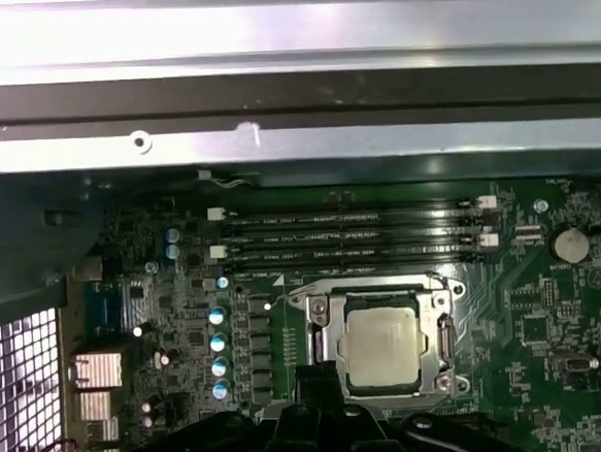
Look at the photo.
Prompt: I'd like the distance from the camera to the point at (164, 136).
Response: It's roughly 85 millimeters from the lens.

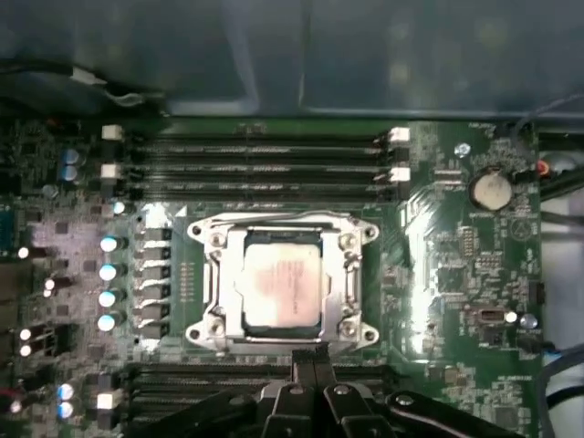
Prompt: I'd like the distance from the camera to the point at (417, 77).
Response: It's roughly 155 millimeters from the lens.

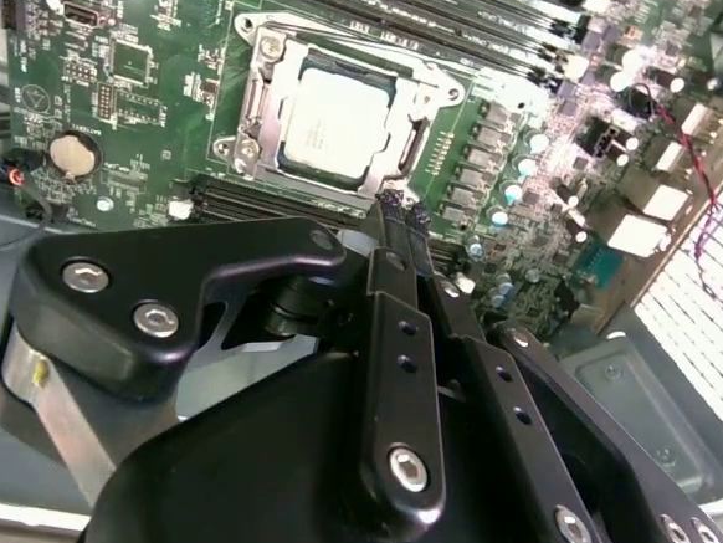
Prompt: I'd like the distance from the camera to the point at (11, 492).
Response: It's roughly 133 millimeters from the lens.

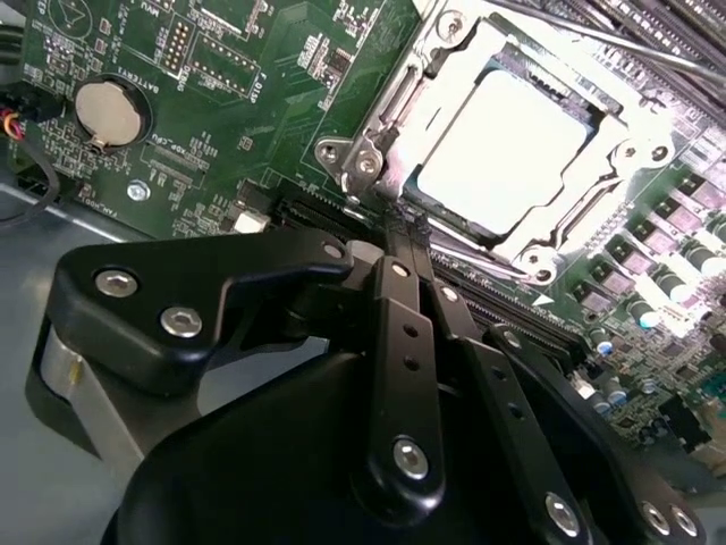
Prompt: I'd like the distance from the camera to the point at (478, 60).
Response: It's roughly 128 millimeters from the lens.

